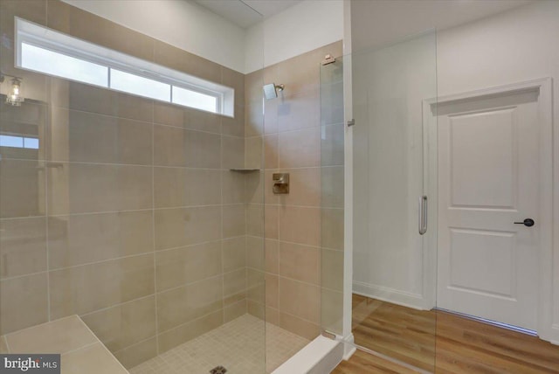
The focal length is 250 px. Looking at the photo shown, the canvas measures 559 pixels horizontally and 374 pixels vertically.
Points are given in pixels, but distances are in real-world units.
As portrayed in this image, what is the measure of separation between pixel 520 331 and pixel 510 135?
5.57ft

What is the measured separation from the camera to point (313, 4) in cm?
197

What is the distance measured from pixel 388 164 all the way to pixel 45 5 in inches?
97.0

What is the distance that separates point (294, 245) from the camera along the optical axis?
6.95 feet

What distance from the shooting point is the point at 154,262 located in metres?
1.82

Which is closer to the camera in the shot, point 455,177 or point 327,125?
point 327,125

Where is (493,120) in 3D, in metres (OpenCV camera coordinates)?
(1.98, -0.62, 2.34)

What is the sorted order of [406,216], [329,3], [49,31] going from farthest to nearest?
1. [406,216]
2. [329,3]
3. [49,31]

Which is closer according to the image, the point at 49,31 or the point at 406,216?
the point at 49,31

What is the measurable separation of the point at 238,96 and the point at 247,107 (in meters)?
0.13

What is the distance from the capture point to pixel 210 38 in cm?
209

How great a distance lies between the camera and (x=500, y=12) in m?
2.27

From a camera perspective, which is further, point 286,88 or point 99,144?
point 286,88

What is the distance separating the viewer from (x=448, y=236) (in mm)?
2584

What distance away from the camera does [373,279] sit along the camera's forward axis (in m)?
2.20

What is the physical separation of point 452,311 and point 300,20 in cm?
306

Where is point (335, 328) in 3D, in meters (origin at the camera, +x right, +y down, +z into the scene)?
(0.43, 1.07, 1.92)

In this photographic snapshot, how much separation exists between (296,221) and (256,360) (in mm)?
1021

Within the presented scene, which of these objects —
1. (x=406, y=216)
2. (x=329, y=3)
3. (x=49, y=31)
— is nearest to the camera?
(x=49, y=31)

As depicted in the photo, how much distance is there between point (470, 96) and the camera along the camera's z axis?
2406 mm

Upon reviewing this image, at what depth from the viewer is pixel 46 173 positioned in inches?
55.2

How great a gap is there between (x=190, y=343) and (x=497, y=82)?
341 centimetres

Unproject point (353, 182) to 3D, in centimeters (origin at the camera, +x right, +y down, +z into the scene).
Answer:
(57, -4, 196)
